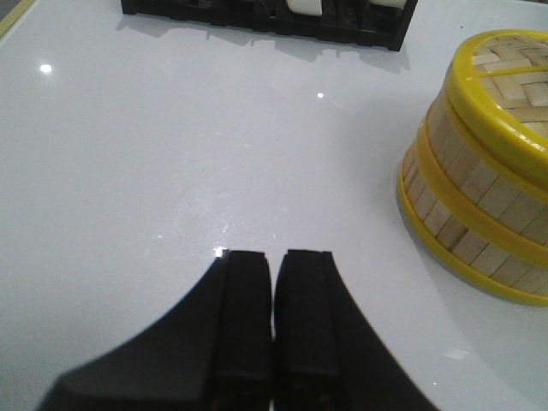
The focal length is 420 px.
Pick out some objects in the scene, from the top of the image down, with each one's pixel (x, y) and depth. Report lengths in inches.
- white object: [134, 150], 16.9 in
- round bamboo steamer basket: [473, 180], 12.7 in

